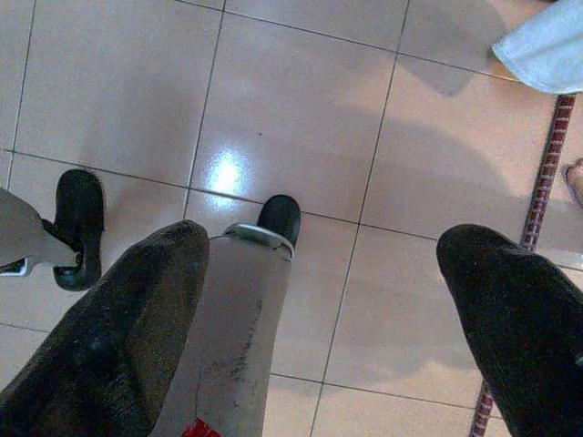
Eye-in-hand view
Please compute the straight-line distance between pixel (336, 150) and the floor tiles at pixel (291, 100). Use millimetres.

Best guess: 111mm.

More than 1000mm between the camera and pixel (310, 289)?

no

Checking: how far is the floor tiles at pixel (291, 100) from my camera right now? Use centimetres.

The depth is 60.3cm.

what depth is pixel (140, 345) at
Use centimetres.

The camera is 6.4cm from pixel (140, 345).

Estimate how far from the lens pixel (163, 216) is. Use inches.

Somewhere near 24.3in.

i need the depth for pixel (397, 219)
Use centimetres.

Roughly 63.4cm from the viewpoint.

